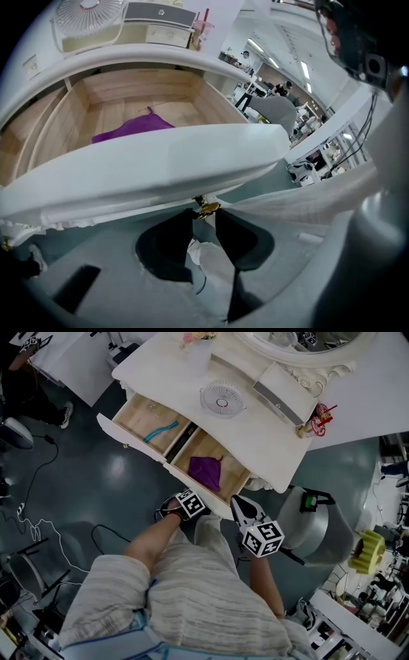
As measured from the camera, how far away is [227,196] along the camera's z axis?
0.91 metres

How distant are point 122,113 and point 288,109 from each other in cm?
111.3

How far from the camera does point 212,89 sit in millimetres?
204

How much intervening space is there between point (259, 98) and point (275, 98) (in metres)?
0.14

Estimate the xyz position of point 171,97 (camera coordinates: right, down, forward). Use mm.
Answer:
(-100, -198, 255)

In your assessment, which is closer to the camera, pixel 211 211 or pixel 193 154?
pixel 193 154

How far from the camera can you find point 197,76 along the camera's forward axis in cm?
22.5

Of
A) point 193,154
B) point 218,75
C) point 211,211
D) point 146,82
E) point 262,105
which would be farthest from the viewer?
point 262,105

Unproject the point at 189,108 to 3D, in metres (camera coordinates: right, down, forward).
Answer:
(-0.043, -0.154, 0.257)

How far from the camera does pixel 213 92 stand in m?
0.20

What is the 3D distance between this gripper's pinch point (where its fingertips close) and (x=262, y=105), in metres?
1.02

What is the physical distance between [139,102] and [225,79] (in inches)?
10.28

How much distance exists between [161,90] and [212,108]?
0.17 meters

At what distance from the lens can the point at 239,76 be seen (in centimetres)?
22.0

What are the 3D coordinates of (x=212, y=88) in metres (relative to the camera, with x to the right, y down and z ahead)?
(0.020, -0.179, 0.201)

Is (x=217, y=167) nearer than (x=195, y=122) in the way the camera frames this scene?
Yes

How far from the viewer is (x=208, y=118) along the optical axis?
239mm

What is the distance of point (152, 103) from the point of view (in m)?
0.22

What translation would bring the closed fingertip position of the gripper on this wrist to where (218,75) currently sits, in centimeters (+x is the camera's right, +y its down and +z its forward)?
(3.5, -31.1, 11.9)

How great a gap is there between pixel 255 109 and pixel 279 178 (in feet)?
4.12

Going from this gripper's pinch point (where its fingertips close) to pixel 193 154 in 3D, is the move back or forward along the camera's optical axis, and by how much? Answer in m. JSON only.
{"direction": "back", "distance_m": 0.043}

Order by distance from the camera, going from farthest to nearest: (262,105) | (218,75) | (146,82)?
(262,105) → (218,75) → (146,82)

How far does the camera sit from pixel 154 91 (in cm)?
22.7

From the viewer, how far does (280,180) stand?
1366 mm

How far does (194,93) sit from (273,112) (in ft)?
2.88

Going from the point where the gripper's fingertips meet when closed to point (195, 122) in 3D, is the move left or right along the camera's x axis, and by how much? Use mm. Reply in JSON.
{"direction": "left", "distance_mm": 32}
